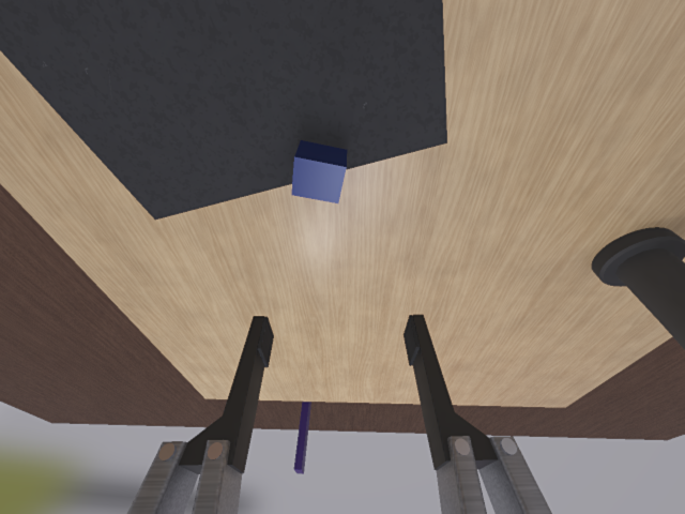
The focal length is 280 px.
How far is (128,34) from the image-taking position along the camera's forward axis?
223mm

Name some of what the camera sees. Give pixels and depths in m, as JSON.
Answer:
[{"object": "block", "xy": [319, 171], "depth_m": 0.256}]

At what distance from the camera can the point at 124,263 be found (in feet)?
1.339

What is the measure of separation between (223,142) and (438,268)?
1.024ft

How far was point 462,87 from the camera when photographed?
0.241 m

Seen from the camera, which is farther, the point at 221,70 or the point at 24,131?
the point at 24,131

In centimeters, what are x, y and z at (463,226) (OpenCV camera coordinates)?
(15.1, -3.8, 34.4)

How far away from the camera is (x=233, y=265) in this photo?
40.3 cm

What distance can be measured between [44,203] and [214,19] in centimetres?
31.7

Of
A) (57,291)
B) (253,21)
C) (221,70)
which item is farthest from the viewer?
(57,291)

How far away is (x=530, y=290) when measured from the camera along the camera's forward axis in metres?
0.423

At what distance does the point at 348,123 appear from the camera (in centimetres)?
26.4

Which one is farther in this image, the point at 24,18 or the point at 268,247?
the point at 268,247

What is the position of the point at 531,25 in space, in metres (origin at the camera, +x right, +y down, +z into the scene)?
(0.145, -0.178, 0.212)

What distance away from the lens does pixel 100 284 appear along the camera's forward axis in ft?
1.451

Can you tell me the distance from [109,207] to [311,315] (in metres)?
0.319

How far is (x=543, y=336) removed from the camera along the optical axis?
0.510m

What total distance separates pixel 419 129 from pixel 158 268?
403mm
